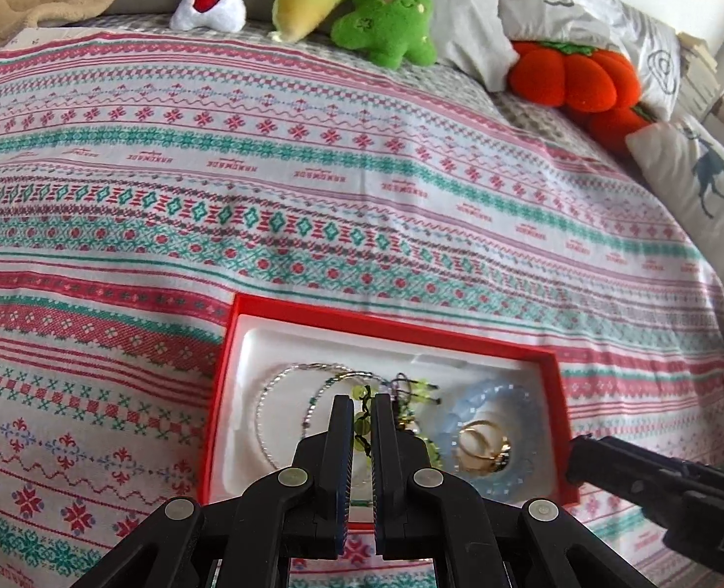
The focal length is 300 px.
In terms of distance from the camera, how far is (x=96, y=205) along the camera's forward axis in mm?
188

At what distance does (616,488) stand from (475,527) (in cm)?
10.6

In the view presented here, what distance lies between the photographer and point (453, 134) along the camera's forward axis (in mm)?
346

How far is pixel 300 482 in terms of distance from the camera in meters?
0.075

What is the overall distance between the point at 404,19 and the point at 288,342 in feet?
1.631

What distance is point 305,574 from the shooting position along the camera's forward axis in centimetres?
13.4

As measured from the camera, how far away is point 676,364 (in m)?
0.309

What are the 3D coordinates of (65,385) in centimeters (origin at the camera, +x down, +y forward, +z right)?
(4.5, 13.5, -15.1)

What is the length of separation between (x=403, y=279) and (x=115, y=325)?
0.588 feet

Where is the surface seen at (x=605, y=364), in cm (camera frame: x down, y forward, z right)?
(6.2, 26.8, 21.8)

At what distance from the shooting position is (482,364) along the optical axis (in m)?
0.188

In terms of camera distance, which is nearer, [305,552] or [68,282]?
[305,552]

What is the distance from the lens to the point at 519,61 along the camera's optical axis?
1.926 feet

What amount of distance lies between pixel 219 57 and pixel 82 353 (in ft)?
1.001

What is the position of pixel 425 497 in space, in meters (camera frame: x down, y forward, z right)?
(0.045, 0.071, 0.014)

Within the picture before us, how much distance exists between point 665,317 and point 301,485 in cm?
49.1

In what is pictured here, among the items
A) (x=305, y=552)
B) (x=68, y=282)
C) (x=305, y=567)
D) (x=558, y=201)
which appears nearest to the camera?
(x=305, y=552)

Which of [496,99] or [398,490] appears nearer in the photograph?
[398,490]

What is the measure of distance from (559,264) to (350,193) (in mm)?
225

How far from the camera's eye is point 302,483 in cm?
7.4

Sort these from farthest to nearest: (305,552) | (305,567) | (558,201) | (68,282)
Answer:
(558,201) > (68,282) > (305,567) > (305,552)

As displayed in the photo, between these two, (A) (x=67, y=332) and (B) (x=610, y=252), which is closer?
(A) (x=67, y=332)

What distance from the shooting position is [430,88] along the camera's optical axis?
17.44 inches
